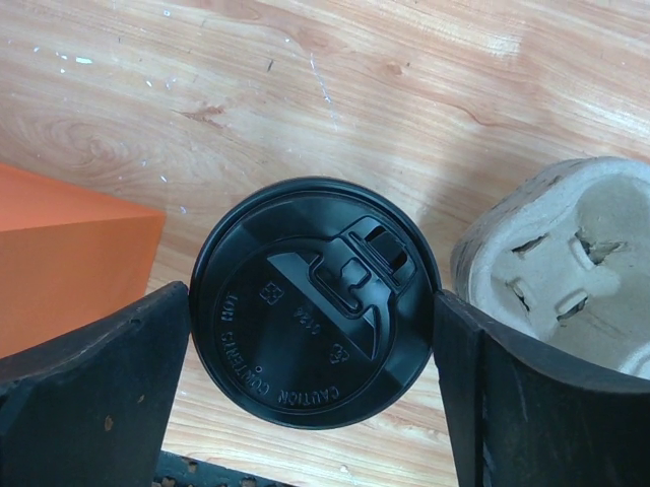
i need the depth for the spot at (57, 146)
A: 21 in
B: 10 in
C: 44 in
Answer:
B: 10 in
The spot at (642, 228) — depth?
A: 11 in
B: 5 in
C: 8 in
D: 4 in
Answer:
C: 8 in
The spot at (55, 211) or the spot at (525, 69): which one is nearer the camera?
A: the spot at (525, 69)
B: the spot at (55, 211)
Answer:
B: the spot at (55, 211)
distance from camera to the spot at (463, 345)?
A: 4 in
B: 2 in
C: 1 in
Answer:
A: 4 in
From this vantage point, how far off is the spot at (296, 342)?
A: 6 in
B: 9 in
C: 4 in
Answer:
A: 6 in
